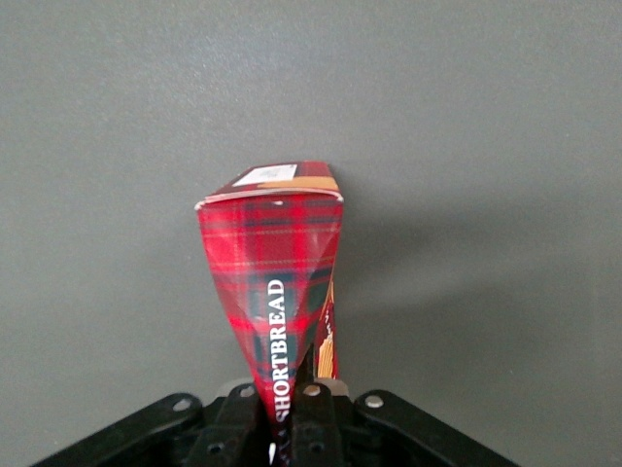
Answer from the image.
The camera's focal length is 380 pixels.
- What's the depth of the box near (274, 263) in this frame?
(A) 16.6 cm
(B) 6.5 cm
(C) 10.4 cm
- C
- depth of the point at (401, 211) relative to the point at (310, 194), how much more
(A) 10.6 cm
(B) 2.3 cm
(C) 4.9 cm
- A
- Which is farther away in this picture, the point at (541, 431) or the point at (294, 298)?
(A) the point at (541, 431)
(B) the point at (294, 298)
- A
